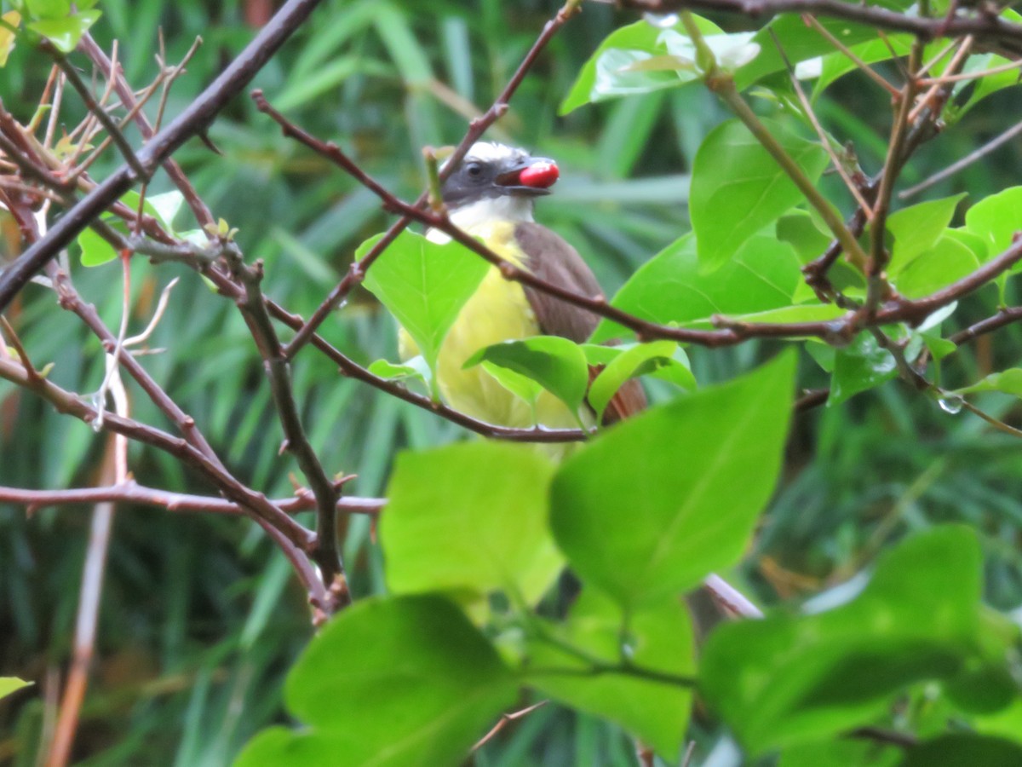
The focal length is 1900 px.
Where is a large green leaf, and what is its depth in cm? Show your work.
Position in the image: (850, 646)
Opposite edges: (721, 714), (981, 573)
Size in pixels = √((981 − 721)² + (714 − 573)²) = 296 px
Real size ≈ 10.1 cm
Depth = focal length × real size / size in pixels = 1900 × 10.1 / 296 = 64.8 cm
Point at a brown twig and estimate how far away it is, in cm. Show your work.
Position in the image: (291, 423)
Opposite edges: (233, 247), (347, 603)
Size in pixels = √((347 − 233)² + (603 − 247)²) = 374 px
Real size ≈ 14.9 cm
Depth = focal length × real size / size in pixels = 1900 × 14.9 / 374 = 75.7 cm
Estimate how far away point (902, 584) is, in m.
0.645
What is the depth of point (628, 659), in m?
0.661
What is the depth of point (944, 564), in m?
0.644
